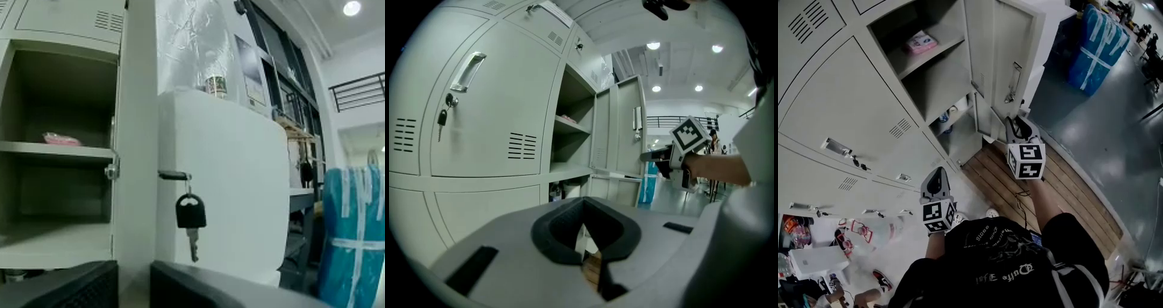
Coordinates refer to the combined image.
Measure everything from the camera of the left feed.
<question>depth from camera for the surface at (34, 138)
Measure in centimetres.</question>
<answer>47.9 cm</answer>
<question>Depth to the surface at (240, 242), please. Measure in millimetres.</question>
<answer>418 mm</answer>
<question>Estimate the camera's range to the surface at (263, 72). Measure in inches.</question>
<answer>73.2 in</answer>
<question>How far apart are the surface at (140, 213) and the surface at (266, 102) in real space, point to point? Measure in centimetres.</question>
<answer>188.3 cm</answer>
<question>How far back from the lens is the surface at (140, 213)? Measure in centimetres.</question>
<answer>9.7 cm</answer>
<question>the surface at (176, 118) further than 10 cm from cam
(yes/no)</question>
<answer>yes</answer>
